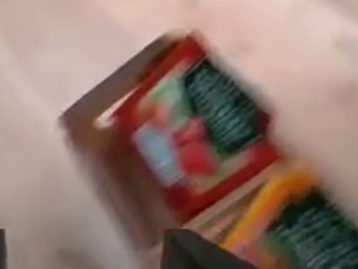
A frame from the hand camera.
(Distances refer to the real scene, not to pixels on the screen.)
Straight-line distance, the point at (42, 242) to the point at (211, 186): 11.3 cm.
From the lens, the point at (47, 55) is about 40.4 cm away.
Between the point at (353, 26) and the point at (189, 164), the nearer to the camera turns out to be the point at (189, 164).
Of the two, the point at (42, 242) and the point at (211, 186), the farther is the point at (42, 242).
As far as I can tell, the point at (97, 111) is 29.0 cm from the camera.
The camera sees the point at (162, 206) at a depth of 30.8 cm.
